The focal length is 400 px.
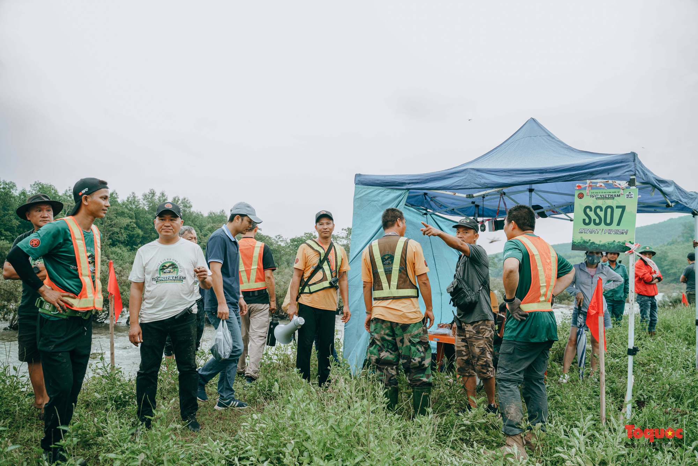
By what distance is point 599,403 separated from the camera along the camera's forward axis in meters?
3.53

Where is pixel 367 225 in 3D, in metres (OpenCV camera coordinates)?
(0.23, -0.09, 5.01)

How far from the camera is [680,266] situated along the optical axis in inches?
1485

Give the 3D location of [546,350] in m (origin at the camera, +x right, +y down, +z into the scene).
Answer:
(1.53, 0.91, 3.07)

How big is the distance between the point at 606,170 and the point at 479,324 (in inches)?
77.9

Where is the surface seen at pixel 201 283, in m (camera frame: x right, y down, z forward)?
(-1.18, 0.40, 3.19)

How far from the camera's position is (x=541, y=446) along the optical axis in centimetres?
285

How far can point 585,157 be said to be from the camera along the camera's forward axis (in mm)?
4727

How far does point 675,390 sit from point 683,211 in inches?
105

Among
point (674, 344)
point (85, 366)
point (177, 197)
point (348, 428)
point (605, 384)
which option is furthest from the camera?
point (177, 197)

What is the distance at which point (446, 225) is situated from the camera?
709 centimetres

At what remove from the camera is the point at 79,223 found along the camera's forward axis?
8.82ft

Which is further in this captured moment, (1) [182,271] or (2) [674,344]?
(2) [674,344]

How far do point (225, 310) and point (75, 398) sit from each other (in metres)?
1.15

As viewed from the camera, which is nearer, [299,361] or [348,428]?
[348,428]

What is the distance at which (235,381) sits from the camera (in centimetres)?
451

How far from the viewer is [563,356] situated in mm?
5750

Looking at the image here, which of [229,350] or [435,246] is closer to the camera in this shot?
[229,350]

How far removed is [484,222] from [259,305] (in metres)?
4.71

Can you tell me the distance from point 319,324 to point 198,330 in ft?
6.07

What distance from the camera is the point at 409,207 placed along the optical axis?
20.3 feet

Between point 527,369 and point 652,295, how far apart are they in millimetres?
6147

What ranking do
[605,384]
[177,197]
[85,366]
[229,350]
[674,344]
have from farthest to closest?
1. [177,197]
2. [674,344]
3. [605,384]
4. [229,350]
5. [85,366]
